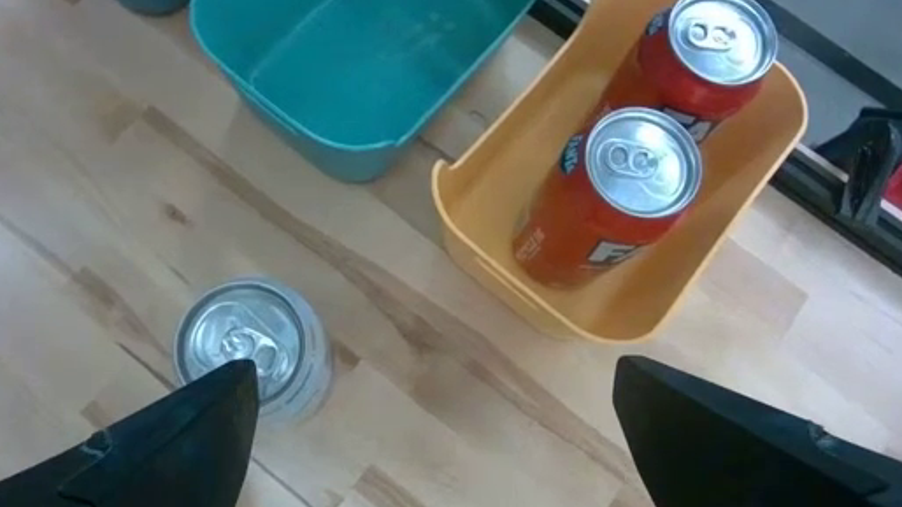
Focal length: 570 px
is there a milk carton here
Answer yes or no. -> No
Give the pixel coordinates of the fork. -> Not found
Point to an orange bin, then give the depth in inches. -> [506, 207], 15.0 inches
